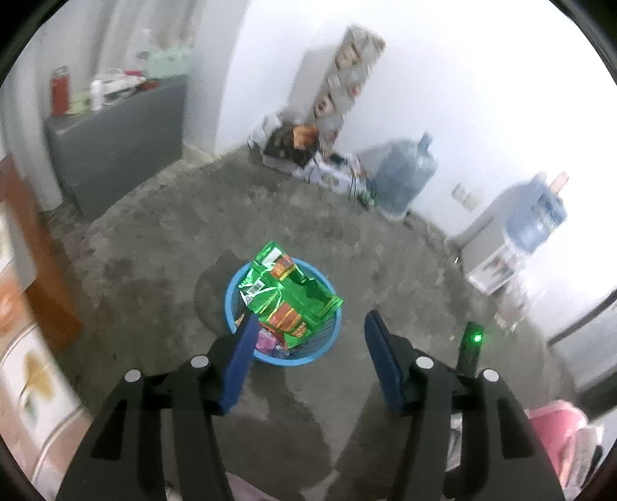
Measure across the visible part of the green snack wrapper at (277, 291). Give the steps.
Actual size ≈ 21.7 cm
Endpoints: (249, 266), (319, 327)
Size in the image = √((319 − 249)² + (327 − 266)²) = 93 px
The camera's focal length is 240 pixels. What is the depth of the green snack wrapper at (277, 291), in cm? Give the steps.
Depth = focal length × actual size ÷ size in the image = 240 × 21.7 ÷ 93 = 56.0 cm
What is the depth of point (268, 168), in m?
1.09
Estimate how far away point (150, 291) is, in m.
0.57
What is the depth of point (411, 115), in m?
0.98
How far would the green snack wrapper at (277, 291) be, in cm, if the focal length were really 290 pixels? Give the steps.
Depth = focal length × actual size ÷ size in the image = 290 × 21.7 ÷ 93 = 67.7 cm
